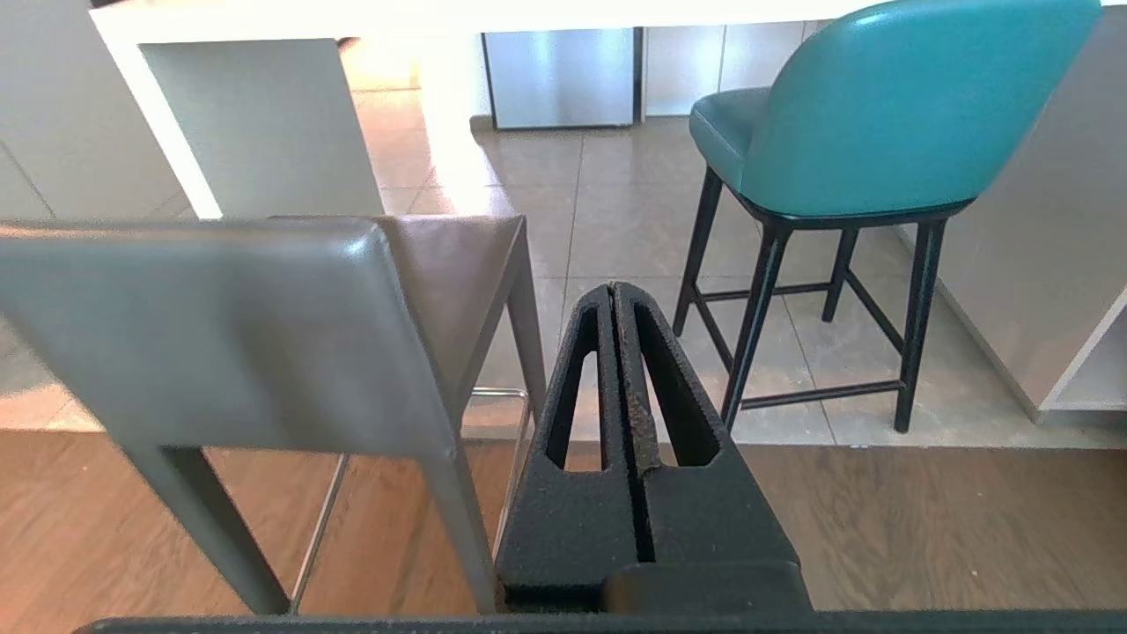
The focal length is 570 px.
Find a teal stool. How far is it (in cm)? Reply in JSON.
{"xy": [880, 114], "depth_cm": 70.8}
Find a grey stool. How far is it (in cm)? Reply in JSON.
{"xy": [203, 327], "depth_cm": 46.8}
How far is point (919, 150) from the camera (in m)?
0.75
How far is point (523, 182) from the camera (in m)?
2.21
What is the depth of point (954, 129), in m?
0.73
